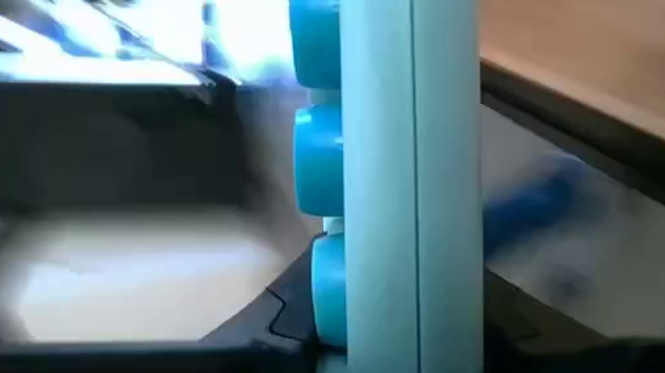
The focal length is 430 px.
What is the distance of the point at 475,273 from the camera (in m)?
0.06

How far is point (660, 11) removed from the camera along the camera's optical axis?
0.466 feet

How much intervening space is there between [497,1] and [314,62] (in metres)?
0.17

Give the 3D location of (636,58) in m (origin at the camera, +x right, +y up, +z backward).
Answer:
(0.110, 0.046, -0.150)

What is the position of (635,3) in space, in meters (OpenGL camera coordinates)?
(0.109, 0.066, -0.149)

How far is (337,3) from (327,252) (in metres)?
0.04

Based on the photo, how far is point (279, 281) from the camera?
78mm

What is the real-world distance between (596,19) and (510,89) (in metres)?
0.05

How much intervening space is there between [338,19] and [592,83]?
0.14 meters

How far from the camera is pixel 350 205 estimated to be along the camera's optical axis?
0.198 ft

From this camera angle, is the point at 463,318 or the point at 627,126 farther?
the point at 627,126

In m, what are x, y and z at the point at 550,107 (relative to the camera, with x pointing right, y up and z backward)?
(0.094, 0.034, -0.182)

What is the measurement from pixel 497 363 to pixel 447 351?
0.01 meters

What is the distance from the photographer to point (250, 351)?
3.6 centimetres

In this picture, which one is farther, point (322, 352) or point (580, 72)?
point (580, 72)

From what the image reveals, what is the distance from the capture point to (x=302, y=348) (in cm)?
5.8

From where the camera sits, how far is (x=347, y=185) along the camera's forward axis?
61mm

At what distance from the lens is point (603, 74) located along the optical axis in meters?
0.16

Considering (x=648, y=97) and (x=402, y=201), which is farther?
(x=648, y=97)

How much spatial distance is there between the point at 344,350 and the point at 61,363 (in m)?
0.04

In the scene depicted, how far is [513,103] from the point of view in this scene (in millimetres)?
198
